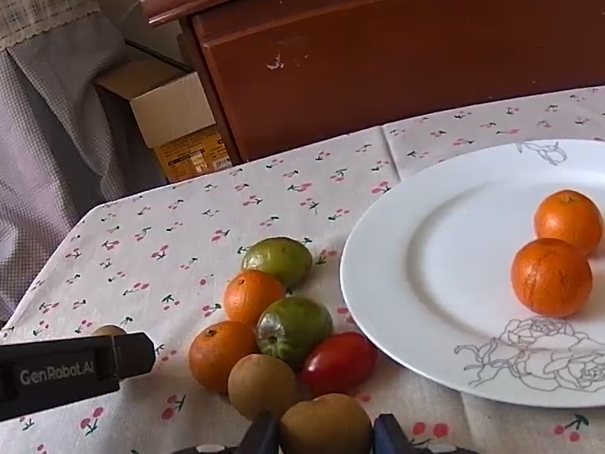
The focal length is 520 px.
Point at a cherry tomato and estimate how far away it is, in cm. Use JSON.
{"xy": [343, 362], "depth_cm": 19.7}
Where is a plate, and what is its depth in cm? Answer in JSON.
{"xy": [428, 257], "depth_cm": 24.8}
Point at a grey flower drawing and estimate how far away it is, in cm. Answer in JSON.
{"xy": [545, 355], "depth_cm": 17.3}
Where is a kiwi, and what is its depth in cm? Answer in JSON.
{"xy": [327, 434], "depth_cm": 13.4}
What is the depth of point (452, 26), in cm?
38.0
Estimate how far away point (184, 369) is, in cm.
24.1
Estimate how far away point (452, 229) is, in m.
0.262
